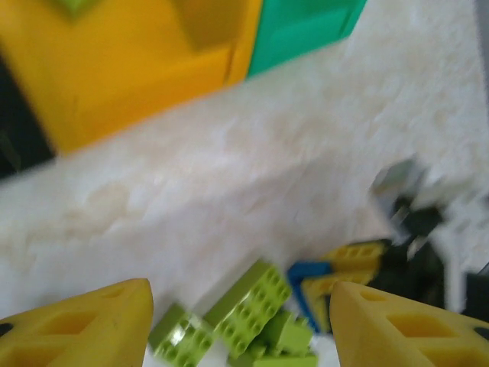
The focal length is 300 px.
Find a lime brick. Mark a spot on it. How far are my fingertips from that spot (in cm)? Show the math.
Where the fingertips would meet: pixel (242, 295), depth ≈ 9.4 cm
Lime brick: pixel (238, 317), depth ≈ 20.8 cm
Forward = object depth - fingertip depth = 20.8 - 9.4 = 11.4 cm
Right of the fingertips ≈ -0.1 cm
Down from the fingertips ≈ 5.7 cm
Total distance = √(forward² + right² + down²) = √(11.4² + (-0.1)² + 5.7²) = 12.7 cm
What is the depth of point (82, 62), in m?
0.172
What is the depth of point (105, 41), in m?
0.179
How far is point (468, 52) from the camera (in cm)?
44.6
